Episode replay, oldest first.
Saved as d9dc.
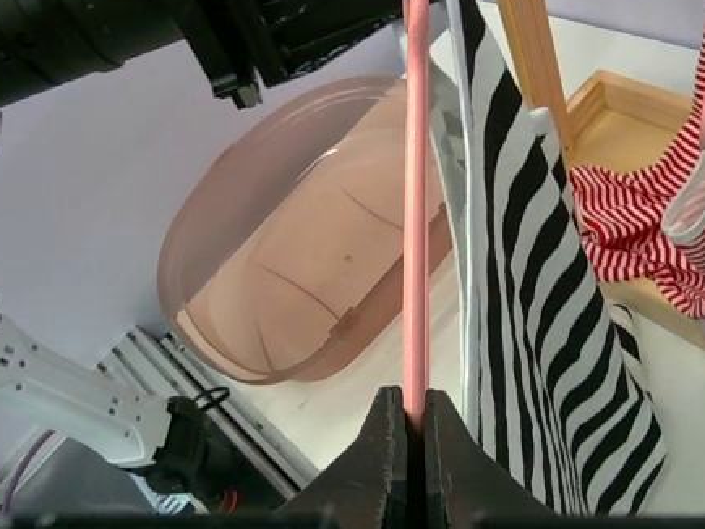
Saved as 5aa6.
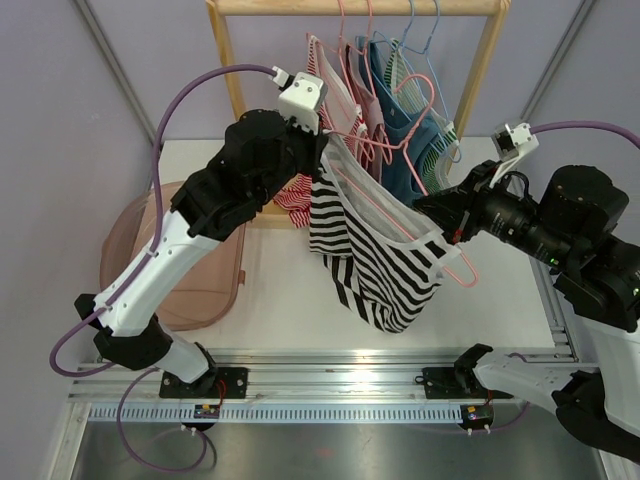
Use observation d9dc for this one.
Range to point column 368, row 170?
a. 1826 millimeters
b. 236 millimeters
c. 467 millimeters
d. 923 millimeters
d
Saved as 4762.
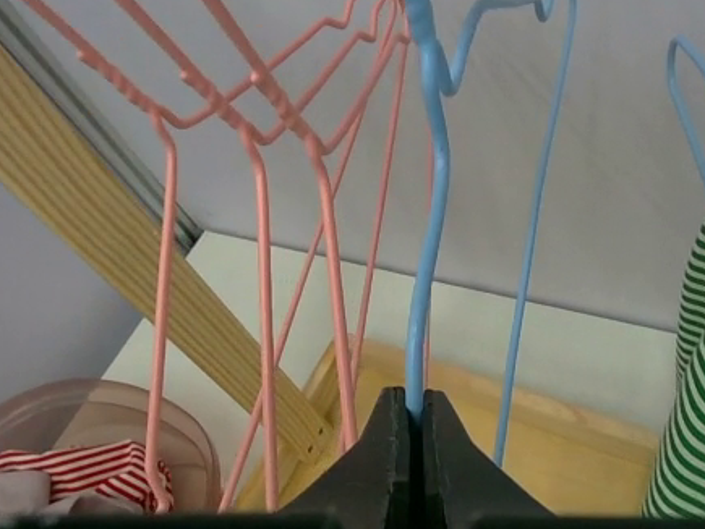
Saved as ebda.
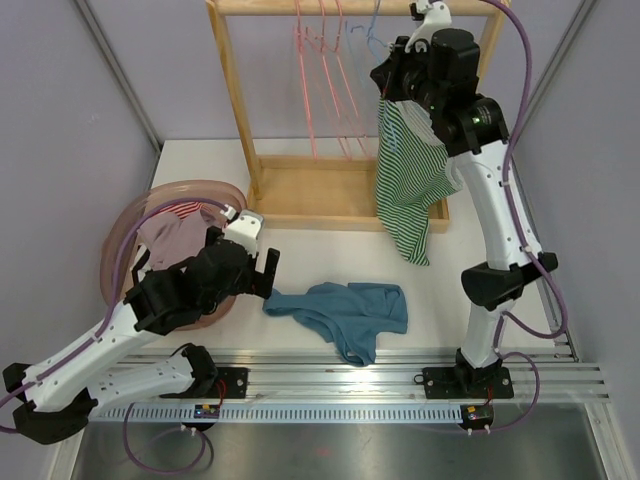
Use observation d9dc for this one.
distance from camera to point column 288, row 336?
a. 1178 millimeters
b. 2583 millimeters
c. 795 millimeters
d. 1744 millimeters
c
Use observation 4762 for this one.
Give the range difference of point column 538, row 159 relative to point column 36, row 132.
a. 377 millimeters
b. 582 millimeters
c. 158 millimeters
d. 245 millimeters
c
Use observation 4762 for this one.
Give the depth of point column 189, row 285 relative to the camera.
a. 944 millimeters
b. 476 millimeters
b
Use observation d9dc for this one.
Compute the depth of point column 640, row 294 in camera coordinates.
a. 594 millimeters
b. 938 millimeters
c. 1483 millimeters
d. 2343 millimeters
a
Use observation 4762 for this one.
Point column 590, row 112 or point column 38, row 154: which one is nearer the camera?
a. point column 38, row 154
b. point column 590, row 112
a
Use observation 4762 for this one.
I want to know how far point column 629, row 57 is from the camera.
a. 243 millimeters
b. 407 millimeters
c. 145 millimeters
b
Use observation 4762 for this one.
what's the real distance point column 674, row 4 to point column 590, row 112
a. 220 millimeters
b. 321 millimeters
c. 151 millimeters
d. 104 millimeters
d
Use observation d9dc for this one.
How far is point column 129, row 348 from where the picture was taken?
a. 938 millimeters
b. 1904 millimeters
a
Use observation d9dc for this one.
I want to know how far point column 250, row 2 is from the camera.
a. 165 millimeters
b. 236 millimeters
b
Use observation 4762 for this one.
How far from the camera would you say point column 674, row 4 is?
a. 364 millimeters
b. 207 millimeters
a
